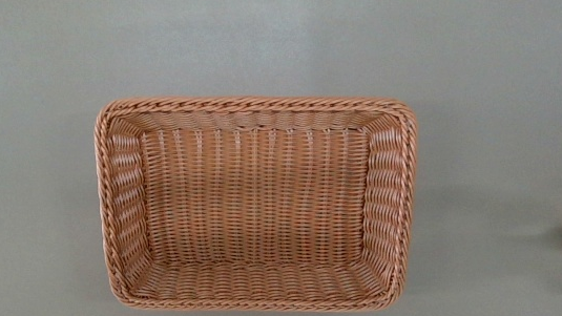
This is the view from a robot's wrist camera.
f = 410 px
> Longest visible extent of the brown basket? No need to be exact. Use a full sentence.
The physical length of the brown basket comes to roughly 337 mm.
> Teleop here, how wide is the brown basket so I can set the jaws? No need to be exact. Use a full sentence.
The breadth of the brown basket is about 238 mm.
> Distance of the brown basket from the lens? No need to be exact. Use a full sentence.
From where the picture was taken, the brown basket is about 504 mm away.
